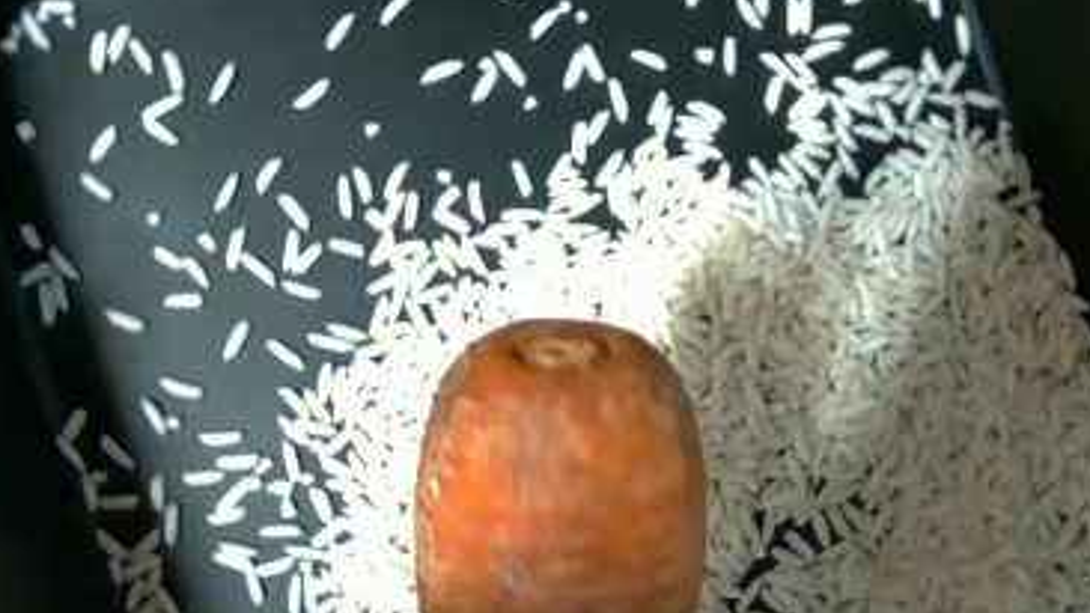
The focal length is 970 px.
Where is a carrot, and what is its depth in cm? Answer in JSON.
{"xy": [558, 474], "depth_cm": 8.1}
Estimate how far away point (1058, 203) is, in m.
0.16
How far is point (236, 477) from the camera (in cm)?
15.6
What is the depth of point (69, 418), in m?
0.15
